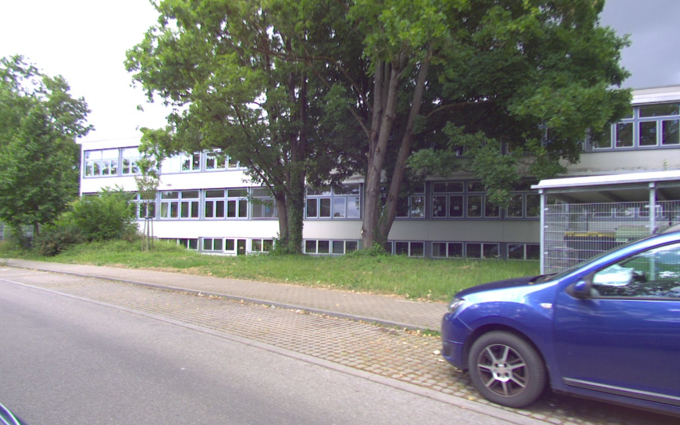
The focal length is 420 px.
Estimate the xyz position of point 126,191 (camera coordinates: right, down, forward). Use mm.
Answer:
(-18886, -1760, 37647)

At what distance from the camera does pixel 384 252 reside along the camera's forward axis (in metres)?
16.6

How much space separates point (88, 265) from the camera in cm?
1887

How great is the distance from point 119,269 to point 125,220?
12102mm

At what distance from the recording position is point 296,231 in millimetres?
19638

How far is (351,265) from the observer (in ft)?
47.4

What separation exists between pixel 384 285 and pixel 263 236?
76.9ft

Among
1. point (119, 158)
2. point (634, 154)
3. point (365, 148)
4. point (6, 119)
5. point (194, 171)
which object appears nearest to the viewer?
point (365, 148)

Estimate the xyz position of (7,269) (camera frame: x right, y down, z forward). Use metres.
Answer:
(-14.00, 2.35, 18.03)

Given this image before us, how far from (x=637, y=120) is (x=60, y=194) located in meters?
32.5

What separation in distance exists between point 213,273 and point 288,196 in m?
6.46

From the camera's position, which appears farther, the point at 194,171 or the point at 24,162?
the point at 194,171

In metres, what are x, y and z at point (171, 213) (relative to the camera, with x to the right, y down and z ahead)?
(-14.70, 0.12, 37.07)

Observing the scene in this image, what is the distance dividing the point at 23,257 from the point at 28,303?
743 inches

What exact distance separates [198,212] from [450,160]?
101ft

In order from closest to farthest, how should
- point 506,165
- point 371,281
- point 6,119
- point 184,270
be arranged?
point 371,281 → point 506,165 → point 184,270 → point 6,119

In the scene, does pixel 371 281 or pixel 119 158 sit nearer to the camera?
pixel 371 281

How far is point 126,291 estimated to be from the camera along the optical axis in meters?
10.7

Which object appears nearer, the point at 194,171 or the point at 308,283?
the point at 308,283

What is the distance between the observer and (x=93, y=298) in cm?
932

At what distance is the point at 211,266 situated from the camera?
50.1ft

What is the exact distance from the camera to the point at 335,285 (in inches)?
411

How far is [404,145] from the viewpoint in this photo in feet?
55.5
